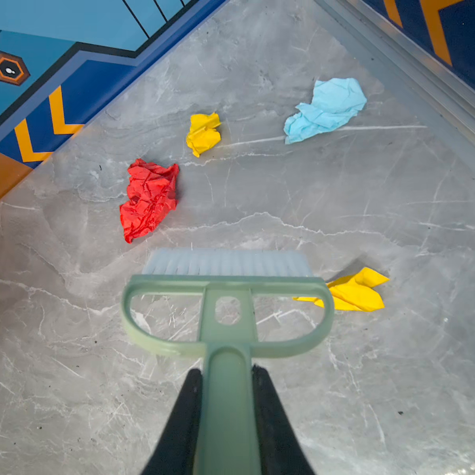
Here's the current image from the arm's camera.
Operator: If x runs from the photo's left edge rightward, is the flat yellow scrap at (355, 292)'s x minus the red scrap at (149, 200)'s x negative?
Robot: no
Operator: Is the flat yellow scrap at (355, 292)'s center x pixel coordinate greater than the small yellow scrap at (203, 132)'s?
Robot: yes
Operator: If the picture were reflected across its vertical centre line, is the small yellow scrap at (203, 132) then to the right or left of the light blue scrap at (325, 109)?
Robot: right
